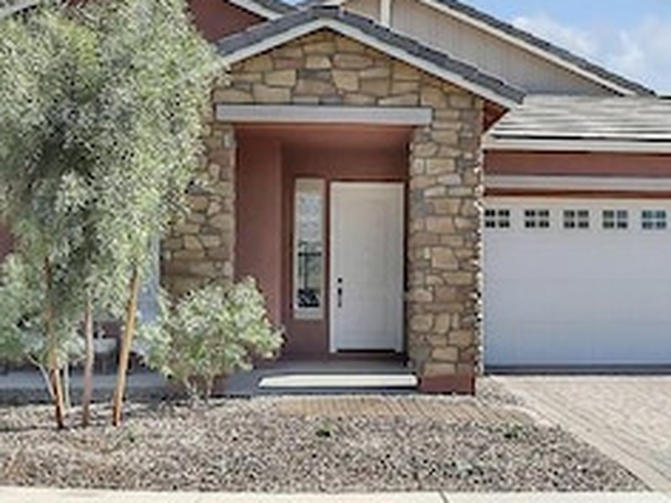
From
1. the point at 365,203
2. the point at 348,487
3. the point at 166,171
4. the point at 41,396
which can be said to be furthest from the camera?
the point at 365,203

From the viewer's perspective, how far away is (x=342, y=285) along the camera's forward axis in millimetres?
18262

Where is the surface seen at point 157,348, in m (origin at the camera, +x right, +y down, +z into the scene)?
(-1.80, 0.98, 13.30)

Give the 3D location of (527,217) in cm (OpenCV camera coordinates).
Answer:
(283, -51, 1928)

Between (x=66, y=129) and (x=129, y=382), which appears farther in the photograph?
(x=129, y=382)

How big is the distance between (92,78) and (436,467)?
4.48 m

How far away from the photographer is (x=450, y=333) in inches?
575

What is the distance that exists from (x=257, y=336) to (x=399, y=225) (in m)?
5.25

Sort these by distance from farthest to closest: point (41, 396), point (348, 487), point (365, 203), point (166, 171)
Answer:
point (365, 203)
point (41, 396)
point (166, 171)
point (348, 487)

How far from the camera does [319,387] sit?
1496 centimetres

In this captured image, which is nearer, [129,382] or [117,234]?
[117,234]

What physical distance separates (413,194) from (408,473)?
4.73 meters

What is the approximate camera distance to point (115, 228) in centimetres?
1162

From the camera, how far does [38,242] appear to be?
11637 millimetres

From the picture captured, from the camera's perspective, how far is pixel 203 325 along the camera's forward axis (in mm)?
13335

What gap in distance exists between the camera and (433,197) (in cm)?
1460

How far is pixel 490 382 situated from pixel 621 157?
434 centimetres

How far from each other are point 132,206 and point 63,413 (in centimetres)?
232

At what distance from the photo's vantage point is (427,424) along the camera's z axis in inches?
499

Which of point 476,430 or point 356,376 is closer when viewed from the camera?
point 476,430

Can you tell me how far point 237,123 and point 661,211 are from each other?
24.8 ft

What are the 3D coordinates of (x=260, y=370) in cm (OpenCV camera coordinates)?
(-92, 146, 1607)

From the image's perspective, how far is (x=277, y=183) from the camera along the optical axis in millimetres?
16959
